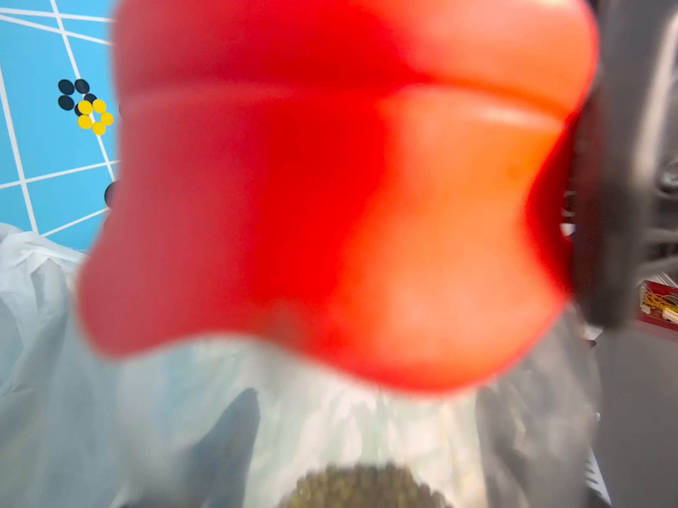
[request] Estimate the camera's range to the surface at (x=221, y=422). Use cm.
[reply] Its depth is about 6.6 cm.
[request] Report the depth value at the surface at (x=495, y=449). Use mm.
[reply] It's roughly 70 mm from the lens.
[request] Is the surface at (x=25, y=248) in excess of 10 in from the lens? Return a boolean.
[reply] false
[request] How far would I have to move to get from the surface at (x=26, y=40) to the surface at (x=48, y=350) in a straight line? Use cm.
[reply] Around 48.7 cm, point to point.
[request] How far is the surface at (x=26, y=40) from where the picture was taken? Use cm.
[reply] Somewhere near 39.4 cm.
